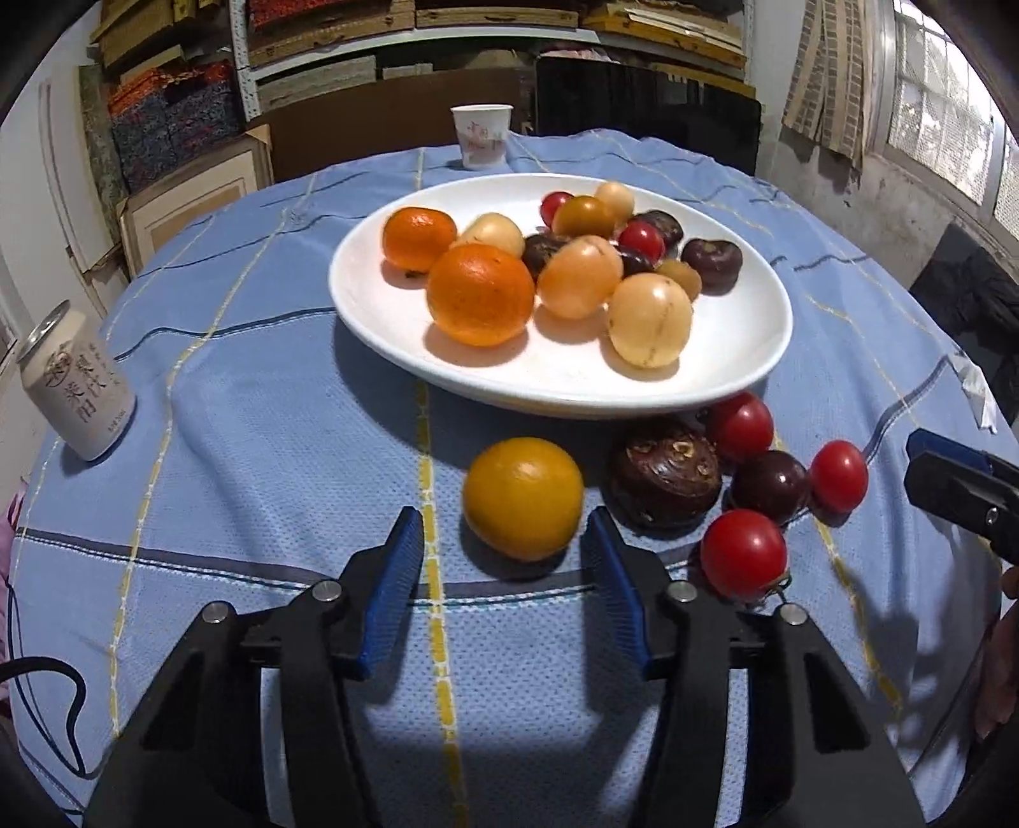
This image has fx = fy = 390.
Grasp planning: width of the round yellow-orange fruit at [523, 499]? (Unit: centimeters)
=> 3.6 cm, roughly.
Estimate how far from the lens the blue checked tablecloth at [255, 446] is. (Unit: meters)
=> Roughly 0.146 m from the viewpoint.
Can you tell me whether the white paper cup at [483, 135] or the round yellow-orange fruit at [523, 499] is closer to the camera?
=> The round yellow-orange fruit is nearer the lens.
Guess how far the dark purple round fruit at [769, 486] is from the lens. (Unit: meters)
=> It's about 0.111 m away.
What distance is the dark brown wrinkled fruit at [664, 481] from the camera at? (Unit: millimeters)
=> The depth is 116 mm.
